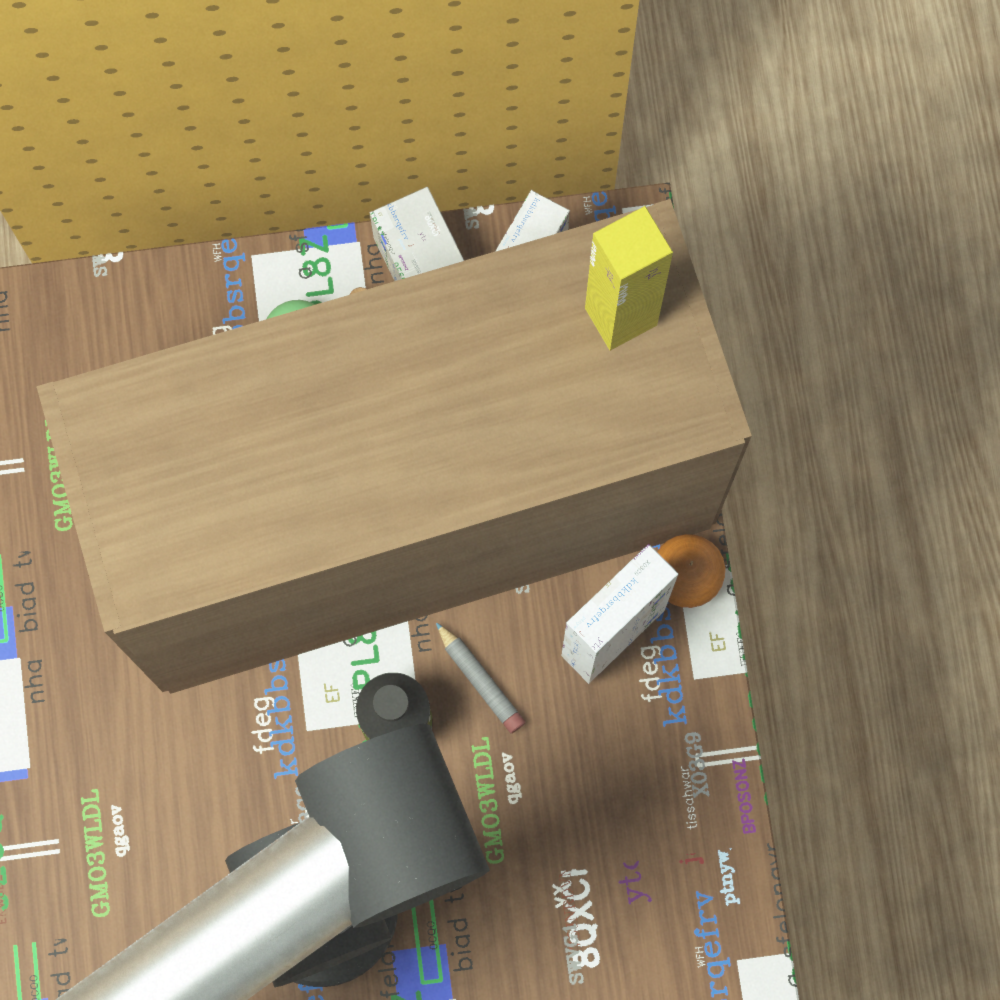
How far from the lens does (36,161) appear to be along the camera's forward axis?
2.662m

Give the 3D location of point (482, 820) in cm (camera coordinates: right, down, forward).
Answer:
(-1.6, 28.9, 217.6)

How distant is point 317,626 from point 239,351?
293mm

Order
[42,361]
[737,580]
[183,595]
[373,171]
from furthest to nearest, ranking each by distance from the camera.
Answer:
[737,580] > [373,171] > [42,361] > [183,595]

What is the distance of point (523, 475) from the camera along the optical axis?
1.907 metres

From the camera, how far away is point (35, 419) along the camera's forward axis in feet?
7.409

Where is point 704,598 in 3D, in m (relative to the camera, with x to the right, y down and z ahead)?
(0.185, 0.089, 2.176)

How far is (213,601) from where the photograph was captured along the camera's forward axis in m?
1.885

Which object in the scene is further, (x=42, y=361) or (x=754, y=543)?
(x=754, y=543)

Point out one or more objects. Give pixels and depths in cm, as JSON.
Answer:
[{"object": "box", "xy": [627, 277], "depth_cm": 175.3}, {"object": "bottle", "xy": [391, 704], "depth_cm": 206.3}]

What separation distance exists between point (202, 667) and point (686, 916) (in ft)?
1.594

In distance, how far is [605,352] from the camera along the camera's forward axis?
1.929 metres

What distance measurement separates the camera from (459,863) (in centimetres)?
167.3

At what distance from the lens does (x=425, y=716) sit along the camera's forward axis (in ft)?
6.886

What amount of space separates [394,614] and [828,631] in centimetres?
100.6

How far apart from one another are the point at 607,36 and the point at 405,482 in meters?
0.811

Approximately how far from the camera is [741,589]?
3.040 m
